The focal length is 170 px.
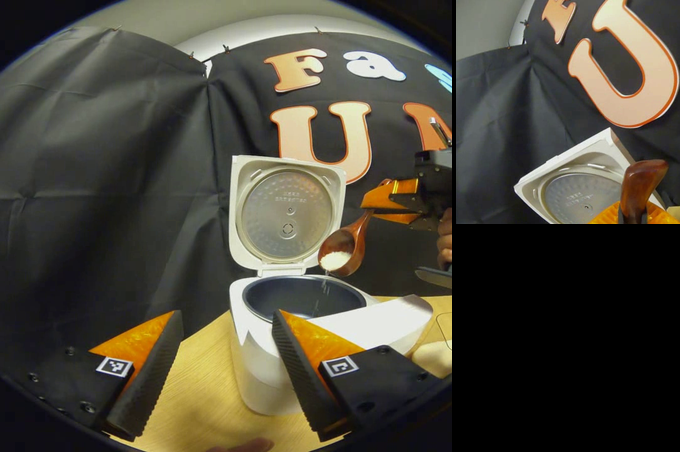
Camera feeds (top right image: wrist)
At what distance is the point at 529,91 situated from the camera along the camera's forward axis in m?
0.727

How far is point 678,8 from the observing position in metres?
0.167

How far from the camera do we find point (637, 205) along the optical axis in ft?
0.264

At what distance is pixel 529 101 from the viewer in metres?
0.717

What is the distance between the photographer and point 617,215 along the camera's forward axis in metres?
0.087

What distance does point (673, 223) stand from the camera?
0.201 feet

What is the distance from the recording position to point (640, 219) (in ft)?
0.268

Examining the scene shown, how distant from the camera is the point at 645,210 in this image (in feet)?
0.267

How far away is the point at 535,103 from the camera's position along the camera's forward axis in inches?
27.68
